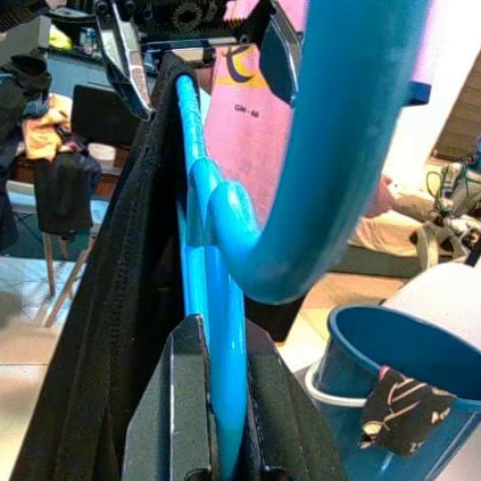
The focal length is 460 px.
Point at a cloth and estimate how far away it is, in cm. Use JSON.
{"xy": [406, 408], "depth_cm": 57.7}
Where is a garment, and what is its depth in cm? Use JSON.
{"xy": [65, 182], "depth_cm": 125.0}
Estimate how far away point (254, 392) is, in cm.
7.4
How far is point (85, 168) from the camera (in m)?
1.26
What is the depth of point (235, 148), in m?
0.87
